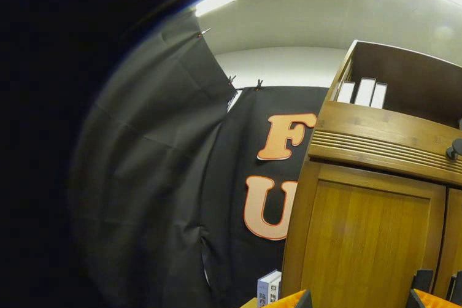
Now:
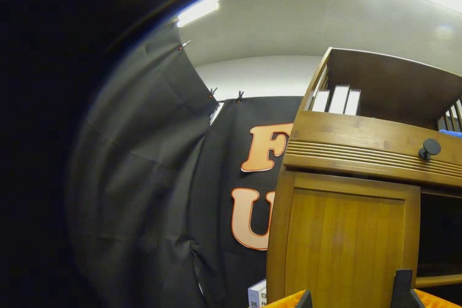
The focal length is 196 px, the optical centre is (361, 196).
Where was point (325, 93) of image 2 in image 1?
[350, 85]
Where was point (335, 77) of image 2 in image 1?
[360, 69]
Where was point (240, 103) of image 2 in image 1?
[258, 91]
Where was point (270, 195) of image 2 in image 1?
[286, 184]
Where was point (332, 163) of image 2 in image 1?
[360, 156]
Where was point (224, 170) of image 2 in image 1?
[239, 158]
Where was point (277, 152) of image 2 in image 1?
[295, 142]
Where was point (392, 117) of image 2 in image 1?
[418, 114]
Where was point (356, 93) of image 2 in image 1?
[382, 87]
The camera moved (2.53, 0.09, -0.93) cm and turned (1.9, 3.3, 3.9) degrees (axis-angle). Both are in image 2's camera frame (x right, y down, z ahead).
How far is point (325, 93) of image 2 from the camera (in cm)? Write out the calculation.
Match in image 1: (350, 85)
Lens distortion: too large to triangulate
Estimated depth ≈ 52.0 cm
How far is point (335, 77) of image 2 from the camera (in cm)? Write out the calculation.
Match in image 1: (360, 69)
Lens distortion: too large to triangulate
Estimated depth ≈ 68.6 cm
